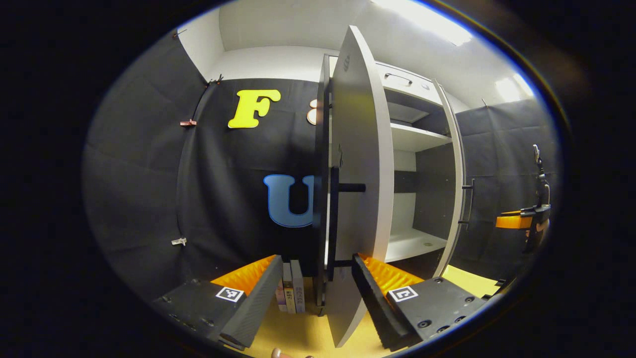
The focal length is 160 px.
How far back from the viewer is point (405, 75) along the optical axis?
414mm

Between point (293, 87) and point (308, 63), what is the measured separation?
1.234ft

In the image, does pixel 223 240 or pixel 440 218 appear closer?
pixel 440 218

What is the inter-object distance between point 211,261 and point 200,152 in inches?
26.46

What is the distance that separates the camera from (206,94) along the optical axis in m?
0.644

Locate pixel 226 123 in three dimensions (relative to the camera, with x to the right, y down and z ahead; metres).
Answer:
(-0.484, -0.348, 0.704)

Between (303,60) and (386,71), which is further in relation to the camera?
(303,60)

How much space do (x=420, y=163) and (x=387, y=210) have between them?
71.8 cm

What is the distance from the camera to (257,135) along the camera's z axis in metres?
0.763

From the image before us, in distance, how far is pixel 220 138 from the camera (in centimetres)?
69.2

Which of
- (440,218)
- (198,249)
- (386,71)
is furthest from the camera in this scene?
(198,249)

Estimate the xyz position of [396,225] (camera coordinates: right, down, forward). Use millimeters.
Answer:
(392, 250, 686)

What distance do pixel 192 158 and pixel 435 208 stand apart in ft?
3.880

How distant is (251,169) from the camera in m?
0.750

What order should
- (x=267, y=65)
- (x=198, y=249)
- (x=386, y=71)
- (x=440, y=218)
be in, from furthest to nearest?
(x=267, y=65), (x=198, y=249), (x=440, y=218), (x=386, y=71)

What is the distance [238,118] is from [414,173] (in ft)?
3.243

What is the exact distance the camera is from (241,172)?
733 millimetres

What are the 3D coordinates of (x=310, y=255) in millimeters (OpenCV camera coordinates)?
(-36, 491, 823)

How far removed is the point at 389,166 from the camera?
133 millimetres

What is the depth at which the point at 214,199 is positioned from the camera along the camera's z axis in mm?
673

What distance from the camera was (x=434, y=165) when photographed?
56.4 centimetres

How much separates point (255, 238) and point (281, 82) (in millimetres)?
1072

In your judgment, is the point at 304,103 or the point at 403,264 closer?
the point at 403,264
